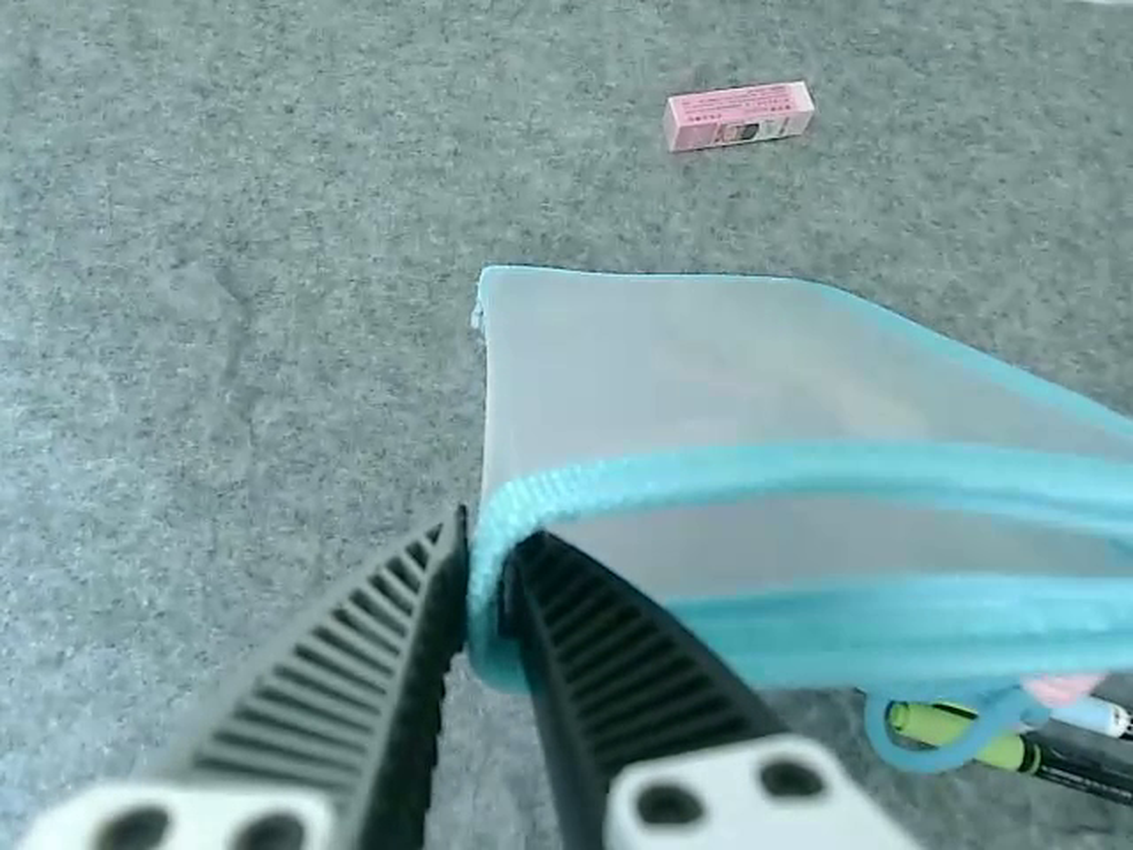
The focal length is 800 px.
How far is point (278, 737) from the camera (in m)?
0.081
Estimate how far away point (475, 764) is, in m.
0.248
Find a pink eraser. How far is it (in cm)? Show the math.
Pixel: (739, 119)
Edge pixels: (664, 125), (814, 107)
Span in pixels = sqrt((814 - 664)**2 + (125 - 107)**2) = 151 px
Physical span ~ 5.7 cm
Depth = focal length * physical span / span in pixels = 800 * 5.7 / 151 = 30.2 cm
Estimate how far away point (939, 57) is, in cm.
32.4
